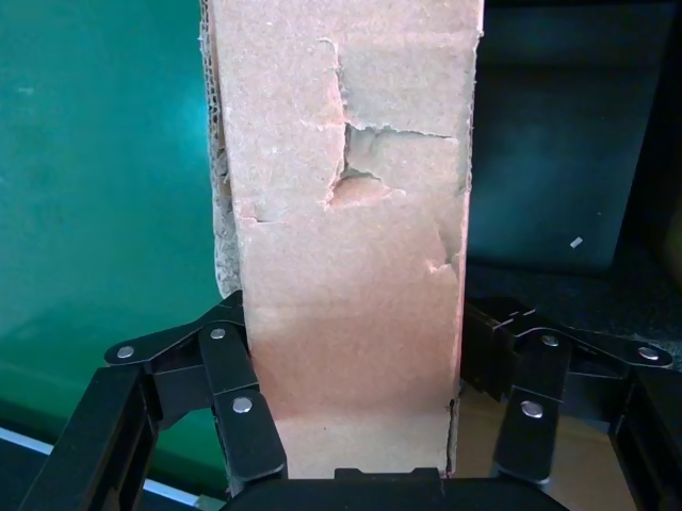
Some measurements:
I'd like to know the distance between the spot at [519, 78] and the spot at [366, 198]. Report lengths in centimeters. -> 33.6 cm
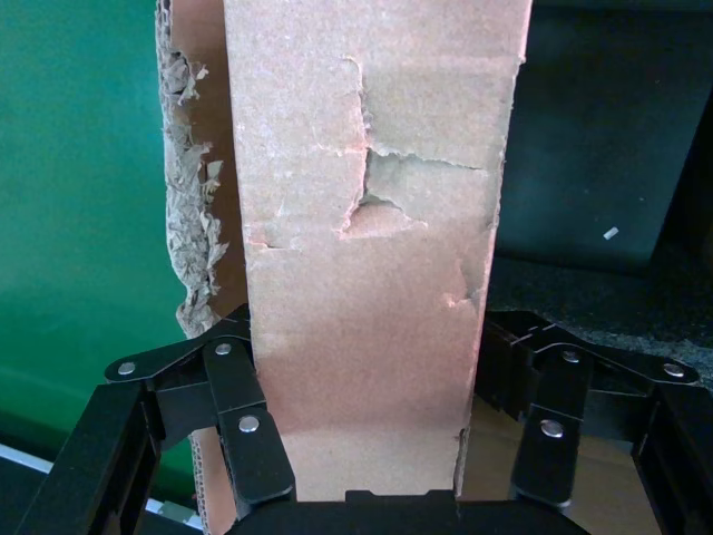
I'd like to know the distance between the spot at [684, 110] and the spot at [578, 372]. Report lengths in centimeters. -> 30.1 cm
